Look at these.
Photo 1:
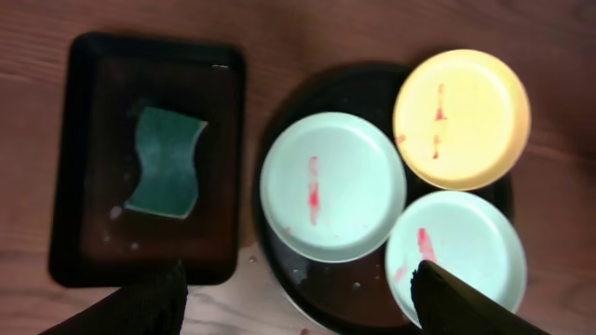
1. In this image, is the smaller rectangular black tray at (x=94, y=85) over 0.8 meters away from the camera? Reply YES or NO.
NO
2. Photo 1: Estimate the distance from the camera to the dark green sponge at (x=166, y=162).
about 0.335 meters
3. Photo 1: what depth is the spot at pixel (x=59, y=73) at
about 0.348 meters
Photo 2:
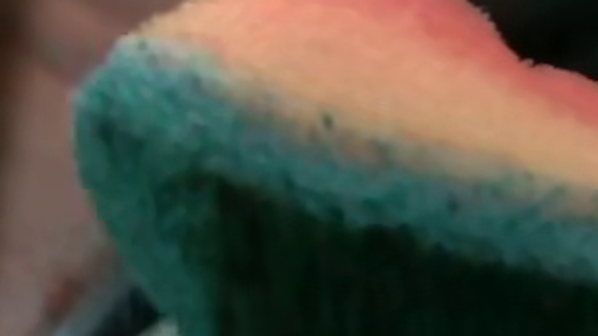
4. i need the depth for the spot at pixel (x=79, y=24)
about 0.124 meters
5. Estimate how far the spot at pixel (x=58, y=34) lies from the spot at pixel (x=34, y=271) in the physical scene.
about 0.044 meters
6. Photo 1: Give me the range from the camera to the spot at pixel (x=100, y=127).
about 0.350 meters
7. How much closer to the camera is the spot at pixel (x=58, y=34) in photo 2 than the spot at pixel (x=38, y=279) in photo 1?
0.202 meters
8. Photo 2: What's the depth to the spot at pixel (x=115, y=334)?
about 0.121 meters
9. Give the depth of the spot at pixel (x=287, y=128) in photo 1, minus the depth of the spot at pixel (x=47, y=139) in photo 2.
0.257 meters
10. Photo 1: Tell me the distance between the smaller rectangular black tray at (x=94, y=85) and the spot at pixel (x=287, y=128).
about 0.232 meters
